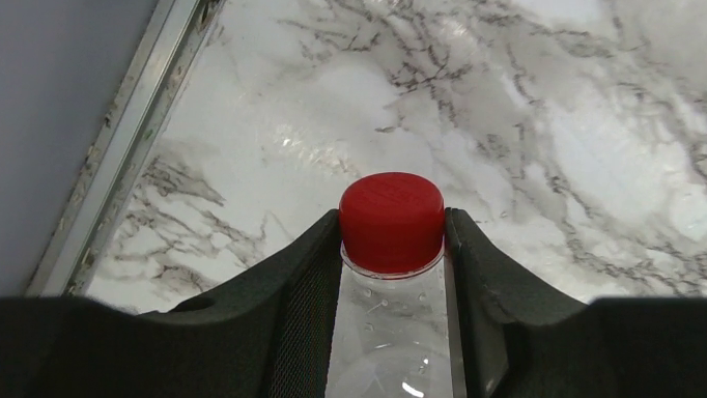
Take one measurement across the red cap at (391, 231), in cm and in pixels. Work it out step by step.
Physical span ≈ 3.1 cm
Endpoints: (391, 172), (391, 274)
Span in the image = 274 − 172 = 102 px
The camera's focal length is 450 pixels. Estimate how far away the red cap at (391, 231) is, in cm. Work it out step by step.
Depth = focal length × physical span / span in the image = 450 × 3.1 / 102 = 13.7 cm
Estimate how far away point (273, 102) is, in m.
0.211
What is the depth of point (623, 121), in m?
0.215
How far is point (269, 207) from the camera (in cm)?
22.7
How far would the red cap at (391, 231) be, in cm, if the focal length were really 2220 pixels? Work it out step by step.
Depth = focal length × physical span / span in the image = 2220 × 3.1 / 102 = 67.5 cm
